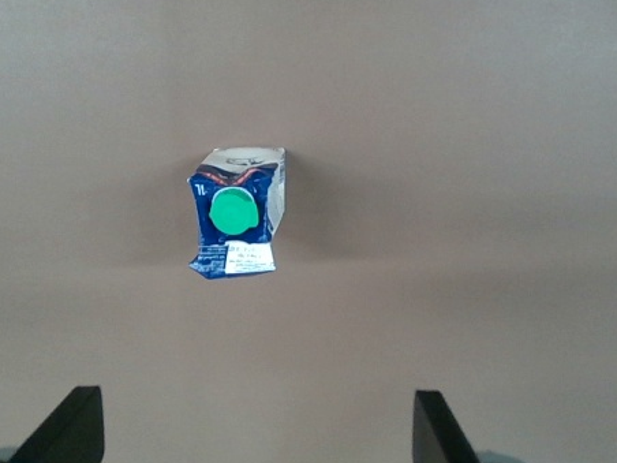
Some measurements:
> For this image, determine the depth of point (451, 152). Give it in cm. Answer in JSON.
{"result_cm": 55.9}
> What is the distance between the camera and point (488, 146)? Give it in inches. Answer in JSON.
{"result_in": 22.0}
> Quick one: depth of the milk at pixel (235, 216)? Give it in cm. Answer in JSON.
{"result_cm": 37.1}
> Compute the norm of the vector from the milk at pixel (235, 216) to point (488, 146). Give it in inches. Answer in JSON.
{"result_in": 12.4}
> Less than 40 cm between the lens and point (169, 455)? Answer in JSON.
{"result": false}
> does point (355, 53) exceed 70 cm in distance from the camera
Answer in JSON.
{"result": false}
